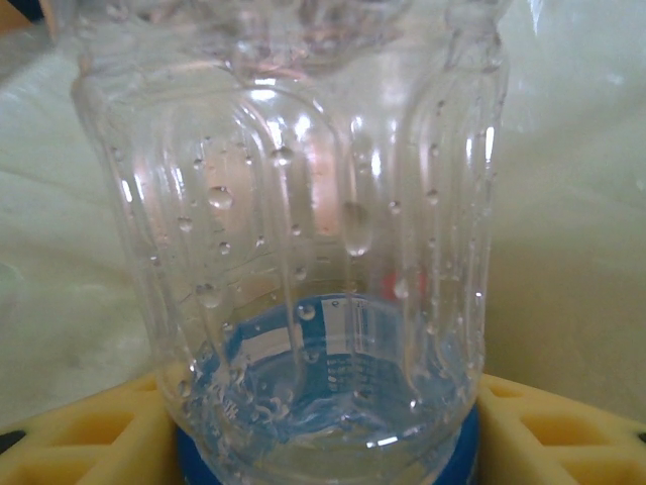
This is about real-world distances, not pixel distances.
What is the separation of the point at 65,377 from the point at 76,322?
0.91 inches

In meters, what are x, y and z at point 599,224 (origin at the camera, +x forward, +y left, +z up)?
(0.134, -0.094, 0.007)

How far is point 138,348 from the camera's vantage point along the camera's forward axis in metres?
0.206

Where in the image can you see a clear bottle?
(303, 202)

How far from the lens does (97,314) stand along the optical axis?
0.598 ft

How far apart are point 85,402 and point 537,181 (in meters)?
0.151

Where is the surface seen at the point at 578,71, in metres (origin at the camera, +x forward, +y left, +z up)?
(0.113, -0.074, 0.050)

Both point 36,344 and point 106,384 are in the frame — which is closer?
point 36,344

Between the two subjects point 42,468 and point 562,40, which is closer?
point 42,468

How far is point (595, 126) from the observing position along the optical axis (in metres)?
0.119

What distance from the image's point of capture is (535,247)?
163 mm

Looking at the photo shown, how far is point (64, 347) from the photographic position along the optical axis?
16.9 centimetres

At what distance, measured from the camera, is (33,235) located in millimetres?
148

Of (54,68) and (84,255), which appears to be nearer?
(54,68)

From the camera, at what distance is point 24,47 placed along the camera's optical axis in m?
0.124

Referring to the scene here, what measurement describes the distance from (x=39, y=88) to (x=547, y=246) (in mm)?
190

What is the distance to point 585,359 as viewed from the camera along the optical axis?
0.177m

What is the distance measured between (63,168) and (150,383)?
0.102 metres
